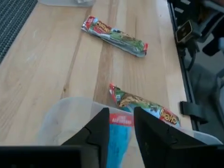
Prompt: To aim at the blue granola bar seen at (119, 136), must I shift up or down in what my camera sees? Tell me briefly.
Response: Down, toward the blue granola bar seen at (119, 136).

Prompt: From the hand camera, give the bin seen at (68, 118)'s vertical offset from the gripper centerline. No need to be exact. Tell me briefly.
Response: Offset is 6 centimeters down.

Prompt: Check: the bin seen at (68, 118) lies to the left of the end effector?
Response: yes

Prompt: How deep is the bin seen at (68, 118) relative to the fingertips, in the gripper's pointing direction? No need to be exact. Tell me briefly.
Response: That'd be 8 centimeters.

